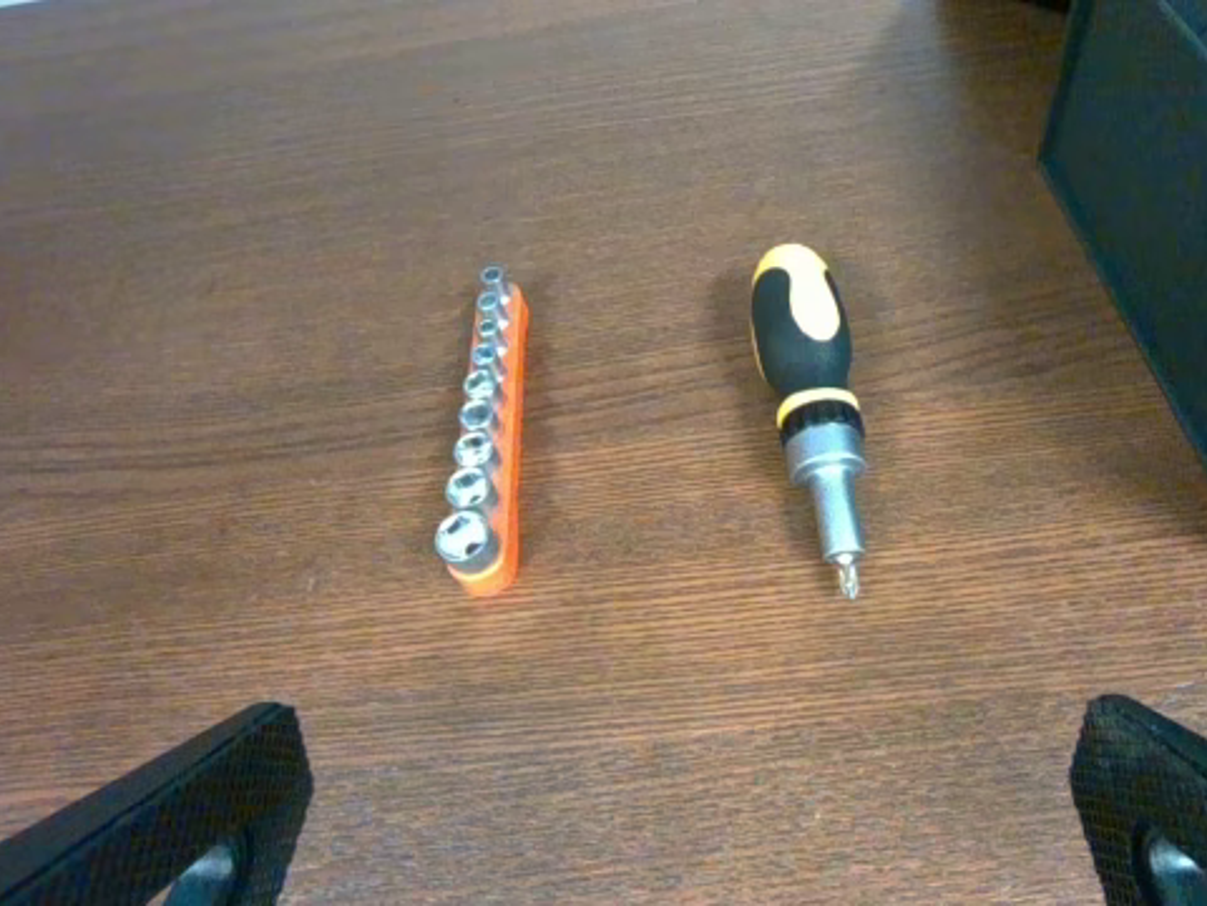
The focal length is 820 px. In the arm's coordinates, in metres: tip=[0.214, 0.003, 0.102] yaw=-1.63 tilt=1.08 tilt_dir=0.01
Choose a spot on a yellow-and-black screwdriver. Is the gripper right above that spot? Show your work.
Yellow-and-black screwdriver: at (798, 313)
Where the gripper would land: (752, 887)
Gap right in the picture ≈ 0.021 m
Gap up in the picture ≈ 0.152 m
Picture right, in the arm's axes = (cos(yaw), sin(yaw)) = (cos(-1.63), sin(-1.63)) = (-0.059, -0.998)
Picture up, in the arm's axes = (-sin(yaw), cos(yaw)) = (0.998, -0.059)
Move = gap right * picture right + gap up * picture up = 0.021 * (-0.059, -0.998) + 0.152 * (0.998, -0.059) = (0.150, -0.030) m
New position = tip + move = (0.214, 0.003) + (0.150, -0.030) = (0.364, -0.027) m
Distance to move = sqrt(0.150^2 + (-0.030)^2) = 0.153 m
Lined up (within 0.02 m)? 0.153 >= 0.02, so no
